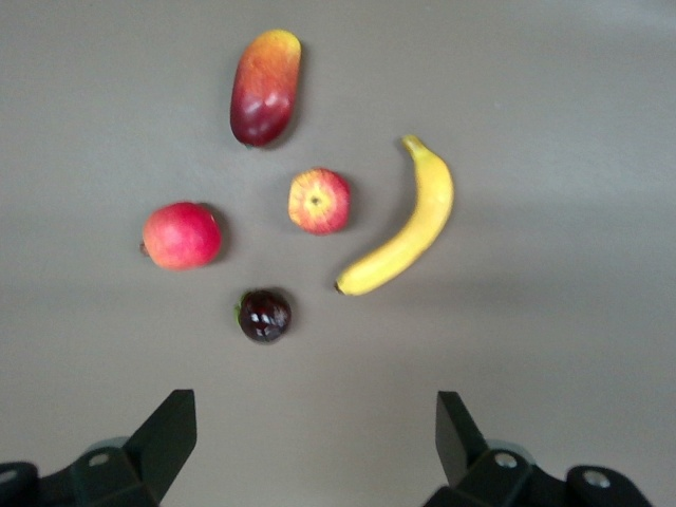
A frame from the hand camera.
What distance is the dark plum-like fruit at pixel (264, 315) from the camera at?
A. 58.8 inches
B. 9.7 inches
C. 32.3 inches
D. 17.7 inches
D
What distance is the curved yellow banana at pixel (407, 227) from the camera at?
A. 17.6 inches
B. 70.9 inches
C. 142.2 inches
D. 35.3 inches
A
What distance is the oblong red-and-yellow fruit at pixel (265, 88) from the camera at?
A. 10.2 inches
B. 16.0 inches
B
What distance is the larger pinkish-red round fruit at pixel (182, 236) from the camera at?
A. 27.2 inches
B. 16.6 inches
B
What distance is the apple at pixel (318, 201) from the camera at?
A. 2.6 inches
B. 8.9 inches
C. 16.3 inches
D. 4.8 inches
C
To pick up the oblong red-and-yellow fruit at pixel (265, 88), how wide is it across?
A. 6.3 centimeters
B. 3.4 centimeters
A
